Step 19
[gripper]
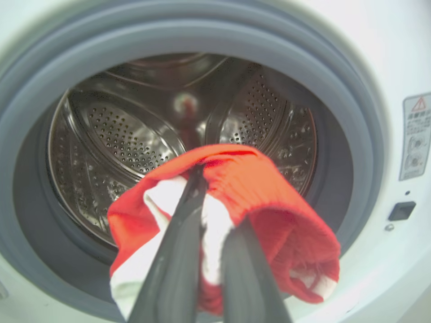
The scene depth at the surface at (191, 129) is 21.9 inches.
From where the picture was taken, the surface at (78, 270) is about 9.5 inches away.
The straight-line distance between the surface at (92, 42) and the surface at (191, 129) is 17.3 inches.
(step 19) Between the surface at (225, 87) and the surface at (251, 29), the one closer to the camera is the surface at (251, 29).
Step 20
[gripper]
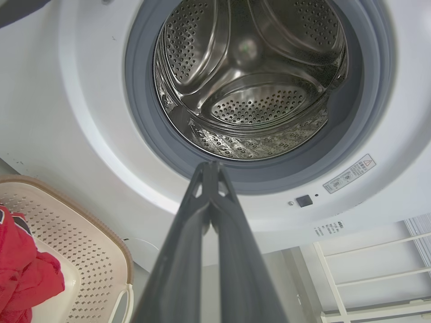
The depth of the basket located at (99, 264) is 17.9 inches.
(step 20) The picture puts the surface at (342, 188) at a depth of 14.4 inches.
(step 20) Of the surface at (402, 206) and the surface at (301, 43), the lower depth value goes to the surface at (402, 206).
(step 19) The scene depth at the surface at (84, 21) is 4.4 inches.
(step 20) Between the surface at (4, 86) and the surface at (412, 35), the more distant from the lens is the surface at (4, 86).
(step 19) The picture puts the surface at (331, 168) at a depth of 9.0 inches.
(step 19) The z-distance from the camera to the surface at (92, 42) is 4.6 inches.
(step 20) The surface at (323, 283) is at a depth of 82.4 inches.
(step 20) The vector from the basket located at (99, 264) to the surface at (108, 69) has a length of 15.1 inches.
